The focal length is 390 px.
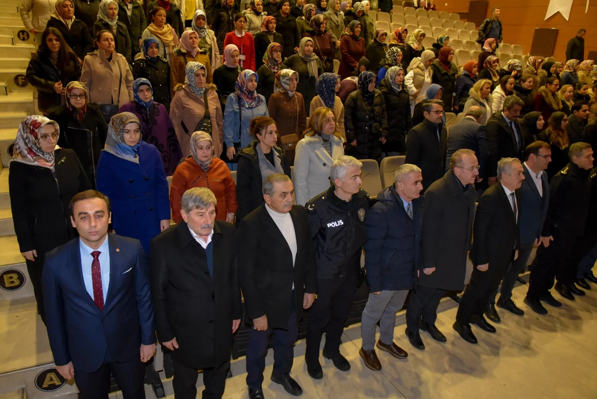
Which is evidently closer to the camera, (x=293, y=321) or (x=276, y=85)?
(x=293, y=321)

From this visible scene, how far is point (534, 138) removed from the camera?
17.6 ft

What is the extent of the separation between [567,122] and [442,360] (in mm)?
4079

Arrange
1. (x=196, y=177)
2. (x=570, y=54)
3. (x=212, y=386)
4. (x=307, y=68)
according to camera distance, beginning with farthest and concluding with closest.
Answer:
(x=570, y=54), (x=307, y=68), (x=196, y=177), (x=212, y=386)

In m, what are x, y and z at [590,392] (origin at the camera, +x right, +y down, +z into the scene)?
(2.38, 1.57, 3.20)

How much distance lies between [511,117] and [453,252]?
7.98 ft

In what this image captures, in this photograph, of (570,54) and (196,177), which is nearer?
(196,177)

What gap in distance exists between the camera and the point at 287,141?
421 centimetres

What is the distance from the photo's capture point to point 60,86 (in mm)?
3834

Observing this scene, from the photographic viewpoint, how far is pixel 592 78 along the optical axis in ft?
27.6

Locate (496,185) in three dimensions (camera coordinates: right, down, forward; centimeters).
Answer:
(176, -12, 348)

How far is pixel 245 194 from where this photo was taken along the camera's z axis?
329cm

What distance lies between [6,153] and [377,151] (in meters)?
4.28

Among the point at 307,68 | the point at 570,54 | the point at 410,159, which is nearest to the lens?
the point at 410,159

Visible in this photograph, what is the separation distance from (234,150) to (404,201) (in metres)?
1.98

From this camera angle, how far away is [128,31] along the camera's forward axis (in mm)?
5143

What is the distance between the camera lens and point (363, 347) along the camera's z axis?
324cm

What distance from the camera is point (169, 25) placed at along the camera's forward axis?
500 centimetres

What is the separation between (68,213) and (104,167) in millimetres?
406

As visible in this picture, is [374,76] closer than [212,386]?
No

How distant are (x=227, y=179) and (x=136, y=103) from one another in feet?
3.97

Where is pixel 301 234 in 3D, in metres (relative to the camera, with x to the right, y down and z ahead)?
(0.02, 0.23, 2.56)

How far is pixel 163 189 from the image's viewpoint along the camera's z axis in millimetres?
3055
